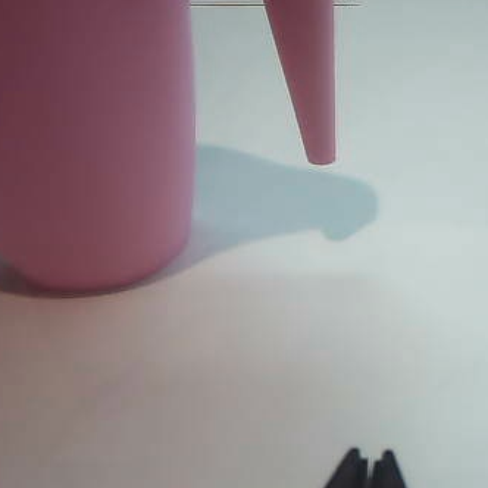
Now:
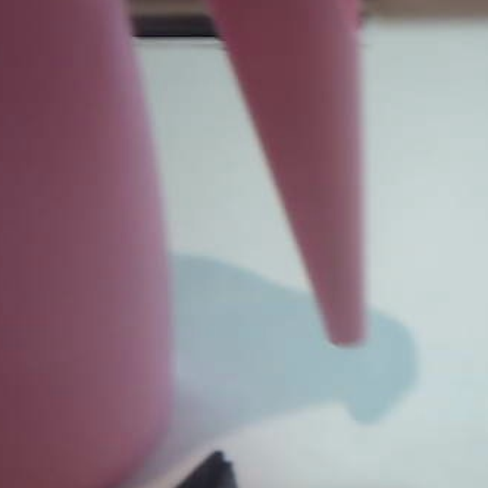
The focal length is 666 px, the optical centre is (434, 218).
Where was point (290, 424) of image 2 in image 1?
[278, 241]
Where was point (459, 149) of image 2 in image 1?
[425, 76]
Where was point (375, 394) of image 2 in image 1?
[343, 225]
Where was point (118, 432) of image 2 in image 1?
[153, 223]
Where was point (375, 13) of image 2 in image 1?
out of view
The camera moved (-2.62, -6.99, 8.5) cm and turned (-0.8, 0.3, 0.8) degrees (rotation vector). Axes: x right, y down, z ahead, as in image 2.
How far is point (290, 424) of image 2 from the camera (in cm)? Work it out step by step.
Match in image 1: (278, 241)
Lens distortion: small
Without the rotation = (278, 241) rotated by (0.8, -0.3, -0.8) degrees = (275, 234)
Parallax in y = 234 - 424 = -190 px
Pixels from centre = 234 - 218 = 16 px
Depth = (focal length · move down - pixels from centre · move ahead) / parallax = (666 · (-6.99) - 16 · 8.5) / (-190) = (-4655.34 - 136) / (-190) = -4791.34 / (-190) = 25.2 cm
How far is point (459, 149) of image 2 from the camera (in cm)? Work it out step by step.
Match in image 1: (425, 76)
Lens distortion: small
Without the rotation = (425, 76) rotated by (0.8, -0.3, -0.8) degrees = (419, 66)
Parallax in y = 66 - 149 = -83 px
Pixels from centre = 66 - 218 = -152 px
Depth = (focal length · move down - pixels from centre · move ahead) / parallax = (666 · (-6.99) - (-152) · 8.5) / (-83) = (-4655.34 - (-1292)) / (-83) = -3363.34 / (-83) = 40.5 cm
